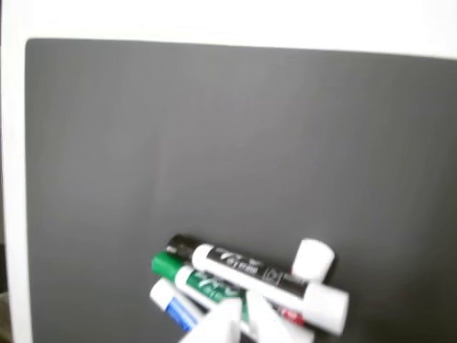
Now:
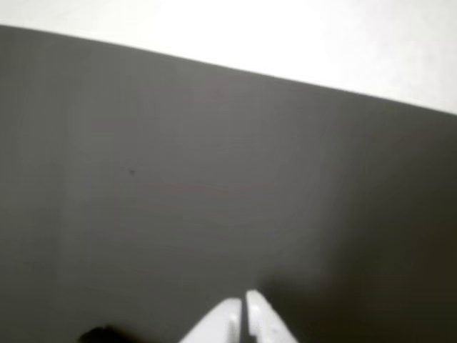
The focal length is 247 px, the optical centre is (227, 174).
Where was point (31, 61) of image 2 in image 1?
[132, 61]
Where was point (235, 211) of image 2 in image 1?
[272, 145]
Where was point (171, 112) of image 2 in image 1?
[226, 83]
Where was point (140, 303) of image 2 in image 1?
[206, 223]
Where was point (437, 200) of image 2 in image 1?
[411, 117]
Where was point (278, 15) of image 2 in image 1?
[295, 10]
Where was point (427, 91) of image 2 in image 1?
[396, 45]
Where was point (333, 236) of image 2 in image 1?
[341, 153]
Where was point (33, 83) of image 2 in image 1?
[133, 76]
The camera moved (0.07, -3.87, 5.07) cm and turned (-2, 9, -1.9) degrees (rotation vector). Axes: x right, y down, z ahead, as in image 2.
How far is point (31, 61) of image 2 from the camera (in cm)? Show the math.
Match in image 1: (132, 61)
Lens distortion: small
Without the rotation = (132, 61) rotated by (2, -9, 1.9) degrees = (86, 37)
Parallax in x = 86 - 31 = 55 px
Pixels from centre = 86 - 227 = -141 px
Depth = (focal length * move right - pixels from centre * move ahead) / parallax = (247 * 0.07 - (-141) * 5.07) / 55 = (17.29 - (-714.87)) / 55 = 732.16 / 55 = 13.3 cm
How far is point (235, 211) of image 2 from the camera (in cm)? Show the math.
Match in image 1: (272, 145)
Lens distortion: small
Without the rotation = (272, 145) rotated by (2, -9, 1.9) degrees = (234, 138)
Parallax in y = 138 - 211 = -73 px
Pixels from centre = 138 - 174 = -36 px
Depth = (focal length * move down - pixels from centre * move ahead) / parallax = (247 * (-3.87) - (-36) * 5.07) / (-73) = (-955.89 - (-182.52)) / (-73) = -773.37 / (-73) = 10.6 cm
